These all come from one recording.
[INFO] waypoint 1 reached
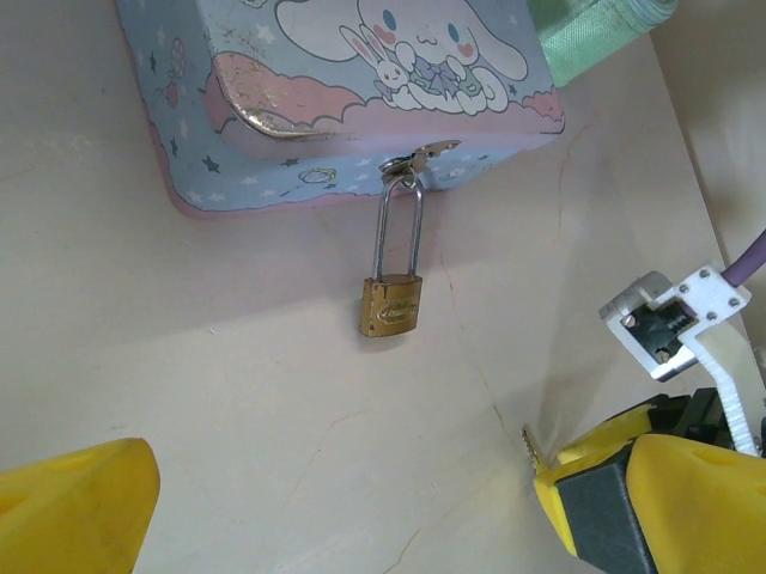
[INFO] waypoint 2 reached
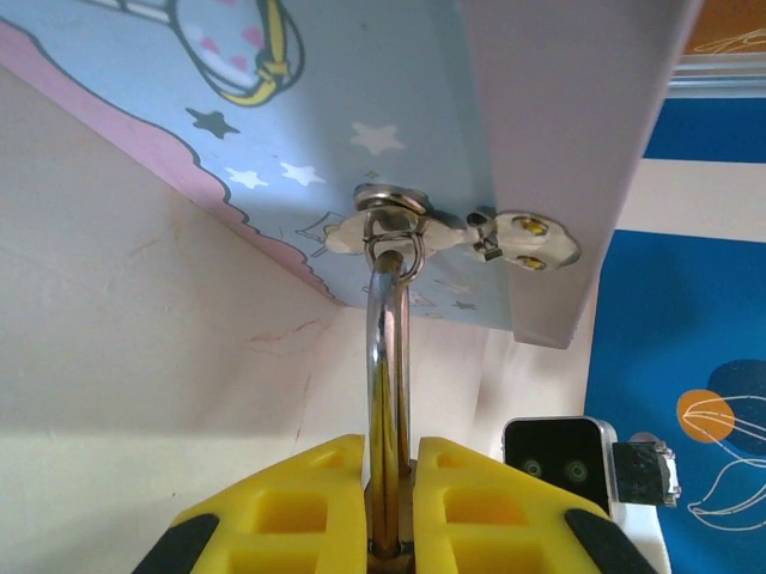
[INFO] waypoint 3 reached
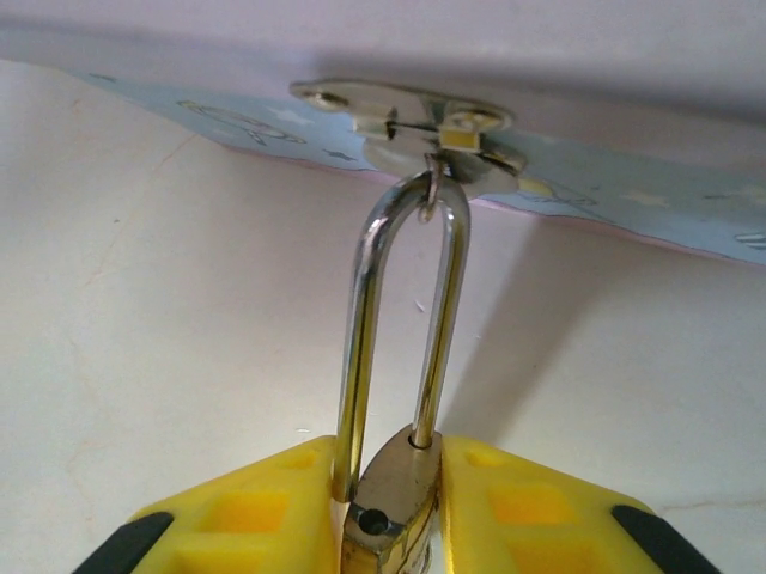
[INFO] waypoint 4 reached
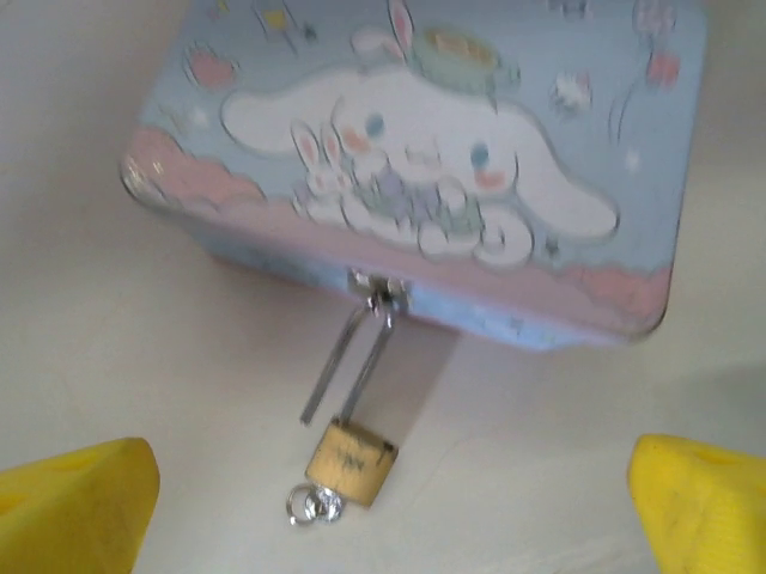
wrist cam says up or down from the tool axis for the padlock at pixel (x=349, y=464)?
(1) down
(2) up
(1)

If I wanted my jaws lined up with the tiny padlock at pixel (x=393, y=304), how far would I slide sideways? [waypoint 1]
0.2 centimetres right

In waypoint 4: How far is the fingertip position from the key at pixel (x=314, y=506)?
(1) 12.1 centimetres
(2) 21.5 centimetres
(1)

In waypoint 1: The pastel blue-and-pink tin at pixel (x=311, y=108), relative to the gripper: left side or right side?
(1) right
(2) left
(2)

